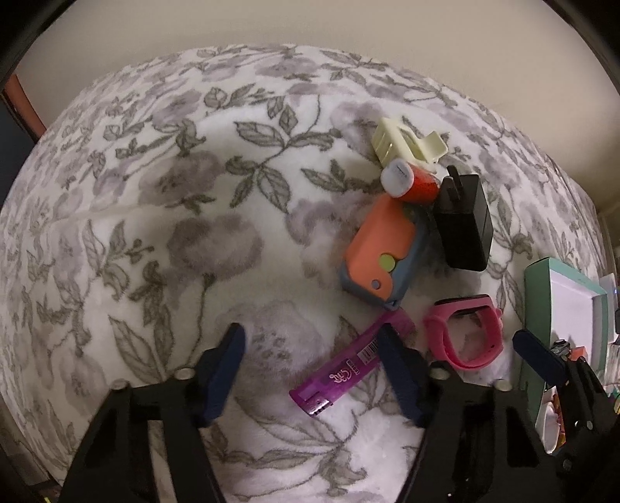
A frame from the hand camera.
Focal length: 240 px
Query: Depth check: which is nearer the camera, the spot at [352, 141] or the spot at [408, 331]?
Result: spot at [408, 331]
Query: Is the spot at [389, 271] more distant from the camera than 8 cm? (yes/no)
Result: Yes.
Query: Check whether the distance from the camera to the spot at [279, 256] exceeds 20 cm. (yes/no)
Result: No.
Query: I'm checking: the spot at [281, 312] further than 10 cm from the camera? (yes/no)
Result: Yes.
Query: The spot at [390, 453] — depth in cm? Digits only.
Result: 10.8
